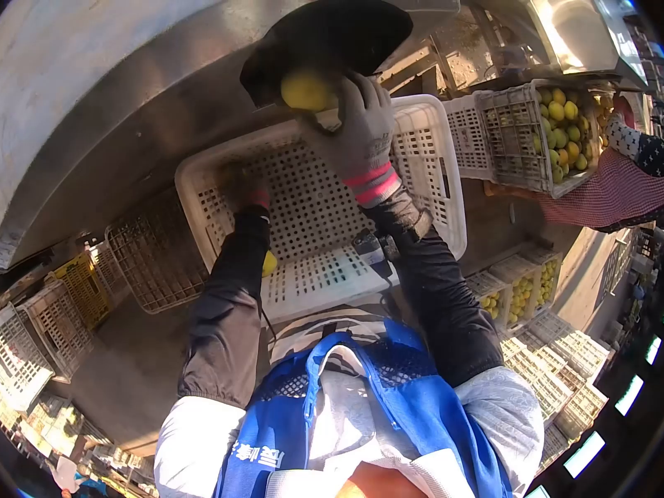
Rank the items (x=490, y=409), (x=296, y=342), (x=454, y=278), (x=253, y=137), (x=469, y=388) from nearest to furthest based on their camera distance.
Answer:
1. (x=490, y=409)
2. (x=469, y=388)
3. (x=454, y=278)
4. (x=253, y=137)
5. (x=296, y=342)

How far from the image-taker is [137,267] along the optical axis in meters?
0.716

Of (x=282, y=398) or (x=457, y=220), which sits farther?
(x=457, y=220)

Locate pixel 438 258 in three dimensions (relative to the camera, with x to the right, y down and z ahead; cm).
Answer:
(14.6, 1.4, 33.0)

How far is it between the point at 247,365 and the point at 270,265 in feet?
1.460

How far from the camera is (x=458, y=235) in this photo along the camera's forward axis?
53.3cm

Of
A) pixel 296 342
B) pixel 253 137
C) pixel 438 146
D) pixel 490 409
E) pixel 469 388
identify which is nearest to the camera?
pixel 490 409

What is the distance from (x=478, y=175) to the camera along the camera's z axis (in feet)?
2.787

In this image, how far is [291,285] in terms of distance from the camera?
0.608 metres

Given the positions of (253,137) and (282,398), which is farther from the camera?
(253,137)

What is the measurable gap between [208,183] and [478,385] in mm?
622

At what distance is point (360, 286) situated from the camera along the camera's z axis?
541 millimetres

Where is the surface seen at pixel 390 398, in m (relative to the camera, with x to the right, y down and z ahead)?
(0.060, 0.150, 0.220)

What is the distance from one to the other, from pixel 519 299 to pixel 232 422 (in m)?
1.980

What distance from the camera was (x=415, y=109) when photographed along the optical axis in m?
0.485

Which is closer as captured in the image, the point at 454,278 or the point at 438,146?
the point at 454,278

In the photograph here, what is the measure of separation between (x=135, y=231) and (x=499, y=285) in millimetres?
1920

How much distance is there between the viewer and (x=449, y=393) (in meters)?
0.213

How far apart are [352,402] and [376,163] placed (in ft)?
0.884

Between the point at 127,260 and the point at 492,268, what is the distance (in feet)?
7.158

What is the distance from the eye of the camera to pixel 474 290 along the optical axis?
5.045 feet

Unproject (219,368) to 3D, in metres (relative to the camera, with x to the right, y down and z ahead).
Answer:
(-0.122, 0.134, 0.241)

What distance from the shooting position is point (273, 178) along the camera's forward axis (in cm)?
66.8
